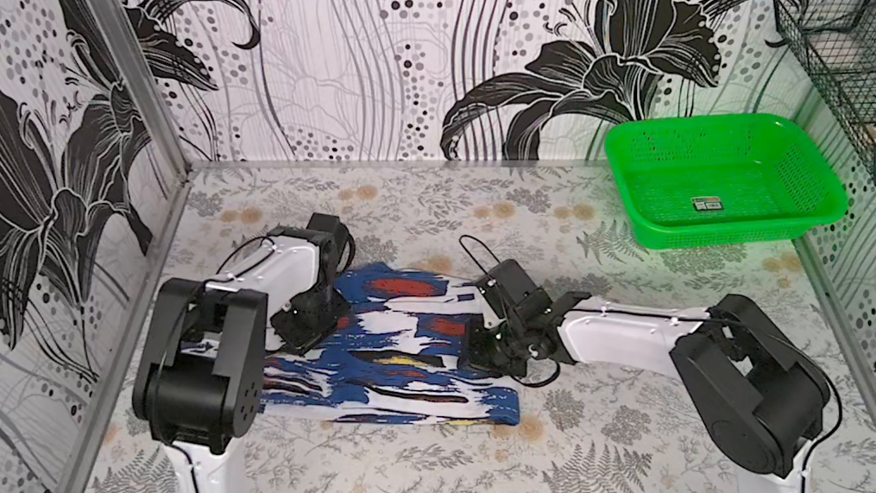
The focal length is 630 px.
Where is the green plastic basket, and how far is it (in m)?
(677, 187), 1.185 m
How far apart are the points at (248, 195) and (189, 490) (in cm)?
70.2
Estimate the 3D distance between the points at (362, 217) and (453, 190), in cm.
18.1
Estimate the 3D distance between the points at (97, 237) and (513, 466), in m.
0.735
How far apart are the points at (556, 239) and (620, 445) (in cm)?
37.6
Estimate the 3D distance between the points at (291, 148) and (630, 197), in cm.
65.2
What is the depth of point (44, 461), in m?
0.877
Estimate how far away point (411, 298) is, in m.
1.023
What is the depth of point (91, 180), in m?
0.985
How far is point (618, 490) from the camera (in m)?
0.847
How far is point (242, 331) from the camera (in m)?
0.536
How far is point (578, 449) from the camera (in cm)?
88.3
